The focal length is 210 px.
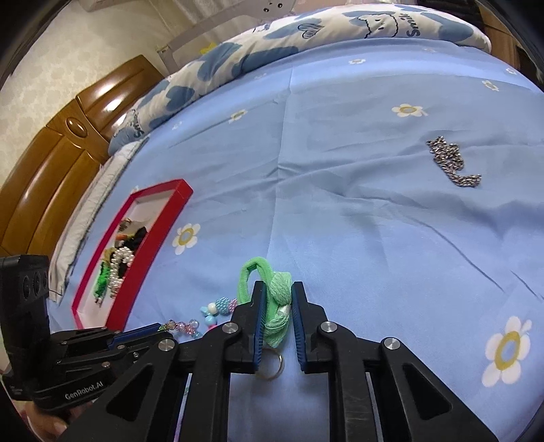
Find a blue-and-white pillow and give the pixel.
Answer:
(306,37)

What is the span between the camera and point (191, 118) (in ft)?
1.854

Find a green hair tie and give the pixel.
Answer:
[277, 292]

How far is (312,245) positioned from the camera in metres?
0.163

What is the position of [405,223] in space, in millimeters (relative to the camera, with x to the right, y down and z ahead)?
(98, -8, 138)

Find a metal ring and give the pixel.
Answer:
(270, 366)

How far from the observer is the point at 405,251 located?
0.416 feet

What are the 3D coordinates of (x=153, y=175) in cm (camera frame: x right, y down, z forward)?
(-29.2, -13.7, 42.3)

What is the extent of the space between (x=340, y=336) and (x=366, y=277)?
69 mm

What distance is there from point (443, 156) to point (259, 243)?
0.210m

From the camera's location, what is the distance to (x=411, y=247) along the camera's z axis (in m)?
0.126

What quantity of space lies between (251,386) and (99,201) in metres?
0.792

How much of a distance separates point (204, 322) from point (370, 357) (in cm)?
13.8

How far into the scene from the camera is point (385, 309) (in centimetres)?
11.2

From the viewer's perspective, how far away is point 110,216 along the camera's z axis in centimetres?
44.3

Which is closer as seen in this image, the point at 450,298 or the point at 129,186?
the point at 450,298

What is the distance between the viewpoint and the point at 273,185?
22.3 cm

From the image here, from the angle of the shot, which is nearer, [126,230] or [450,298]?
[450,298]

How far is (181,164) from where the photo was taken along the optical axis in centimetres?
37.7

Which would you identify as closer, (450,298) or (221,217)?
(450,298)

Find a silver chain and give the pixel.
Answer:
(451, 165)
